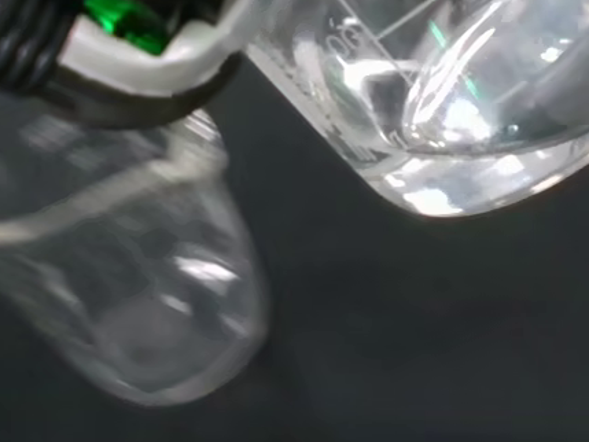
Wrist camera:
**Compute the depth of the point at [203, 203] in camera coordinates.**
12 in

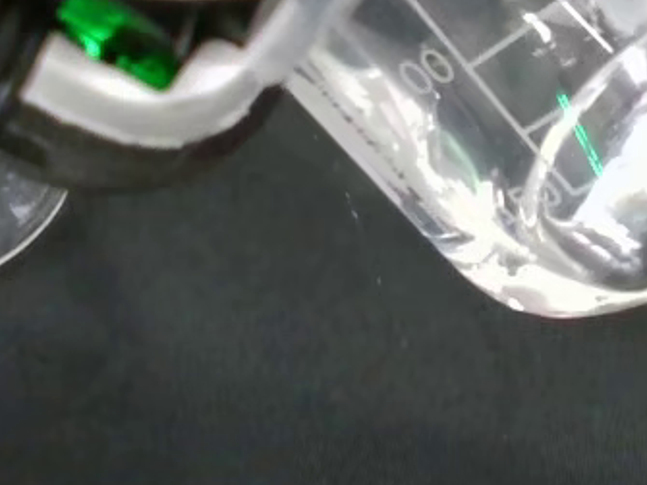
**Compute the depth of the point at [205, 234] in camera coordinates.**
10 in

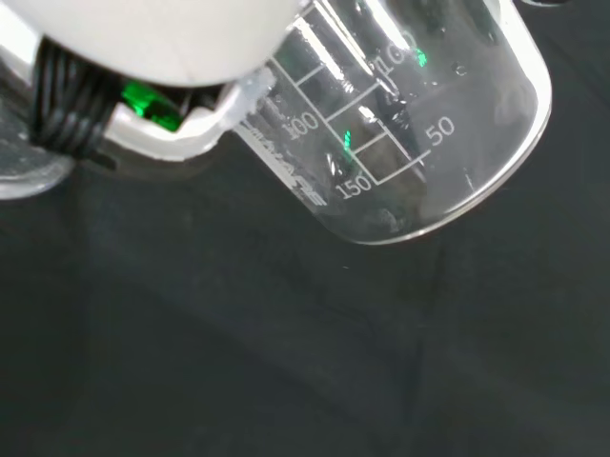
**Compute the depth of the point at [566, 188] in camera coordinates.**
19 in

